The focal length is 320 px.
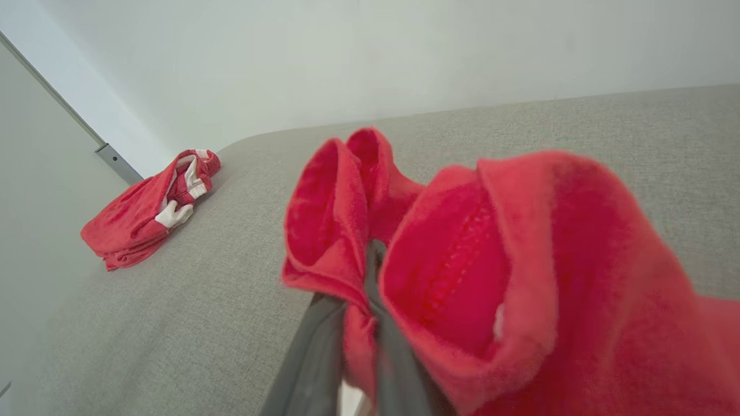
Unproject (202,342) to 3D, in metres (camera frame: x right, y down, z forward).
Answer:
(-0.126, 0.101, 0.231)

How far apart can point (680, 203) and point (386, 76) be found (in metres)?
0.450

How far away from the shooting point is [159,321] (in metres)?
0.273

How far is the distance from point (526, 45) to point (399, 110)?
21.1cm

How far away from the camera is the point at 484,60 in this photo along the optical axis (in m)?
0.461

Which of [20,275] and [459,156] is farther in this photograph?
[20,275]

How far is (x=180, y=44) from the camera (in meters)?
0.713

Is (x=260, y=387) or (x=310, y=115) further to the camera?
(x=310, y=115)

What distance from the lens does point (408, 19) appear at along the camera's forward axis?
1.556 feet

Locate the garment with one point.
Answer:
(476, 277)

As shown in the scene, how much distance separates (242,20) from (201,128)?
38.0 centimetres

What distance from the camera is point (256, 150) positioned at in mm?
494

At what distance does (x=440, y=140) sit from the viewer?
311 millimetres

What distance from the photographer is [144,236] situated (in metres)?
0.352

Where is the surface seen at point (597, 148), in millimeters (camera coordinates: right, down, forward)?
(161, -42, 229)

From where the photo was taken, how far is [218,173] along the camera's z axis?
0.481 meters

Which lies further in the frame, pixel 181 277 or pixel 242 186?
pixel 242 186

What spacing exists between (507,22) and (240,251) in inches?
16.43
